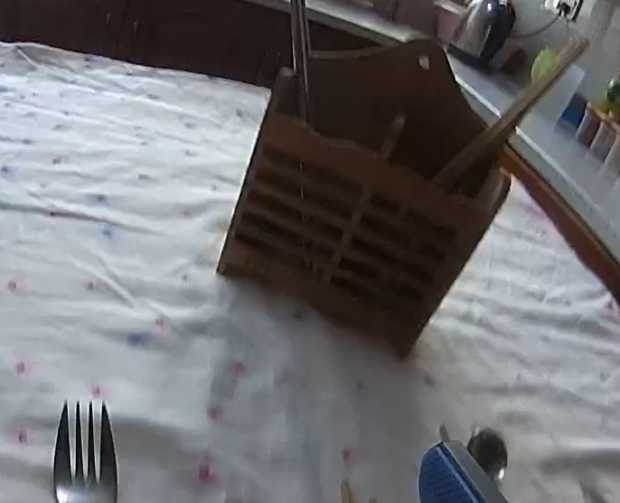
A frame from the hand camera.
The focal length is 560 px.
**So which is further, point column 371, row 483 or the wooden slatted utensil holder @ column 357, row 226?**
the wooden slatted utensil holder @ column 357, row 226

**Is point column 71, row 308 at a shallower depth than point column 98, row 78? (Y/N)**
Y

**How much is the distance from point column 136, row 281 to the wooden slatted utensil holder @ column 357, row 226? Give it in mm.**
138 mm

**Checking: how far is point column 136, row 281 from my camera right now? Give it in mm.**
325 mm

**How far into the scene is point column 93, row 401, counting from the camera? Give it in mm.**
242 mm

